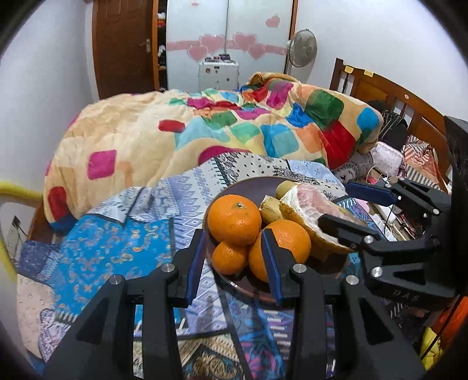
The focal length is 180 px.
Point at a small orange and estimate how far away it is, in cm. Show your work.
Position in the image: (230, 258)
Endpoints: (211, 256), (247, 260)
Span in the image = √((247 - 211)² + (260 - 256)²) = 36 px
Real span ≈ 3.4 cm
Depth = focal length · real span / span in the image = 180 · 3.4 / 36 = 17.0 cm
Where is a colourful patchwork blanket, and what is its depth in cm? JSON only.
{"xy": [234, 131], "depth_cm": 50.8}
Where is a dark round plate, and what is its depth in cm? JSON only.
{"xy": [249, 184], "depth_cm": 27.9}
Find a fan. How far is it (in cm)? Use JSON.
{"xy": [301, 49], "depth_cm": 118.6}
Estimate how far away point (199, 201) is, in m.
0.34
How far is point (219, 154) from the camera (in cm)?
37.5
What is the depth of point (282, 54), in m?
1.62
